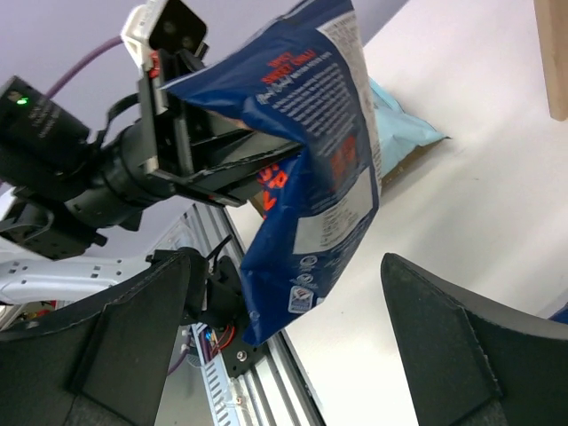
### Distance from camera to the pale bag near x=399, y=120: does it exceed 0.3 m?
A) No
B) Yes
B)

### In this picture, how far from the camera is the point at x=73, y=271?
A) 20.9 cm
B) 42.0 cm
B)

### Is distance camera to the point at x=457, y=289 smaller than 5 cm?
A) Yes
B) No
B)

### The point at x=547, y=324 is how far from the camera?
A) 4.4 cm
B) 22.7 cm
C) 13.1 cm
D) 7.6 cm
D)

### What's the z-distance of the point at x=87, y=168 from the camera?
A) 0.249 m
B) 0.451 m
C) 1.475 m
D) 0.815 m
A)

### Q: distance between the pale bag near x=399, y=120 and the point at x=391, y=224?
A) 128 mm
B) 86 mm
A)

